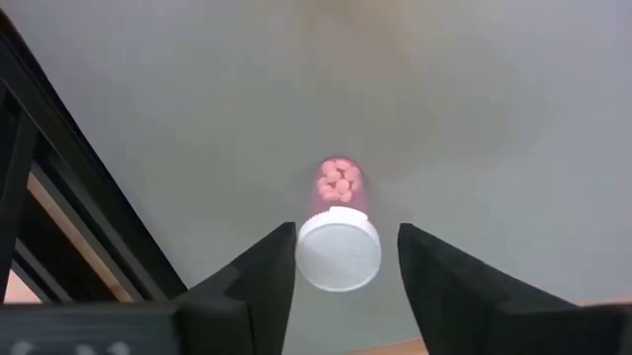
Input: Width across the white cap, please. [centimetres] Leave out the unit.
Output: 2
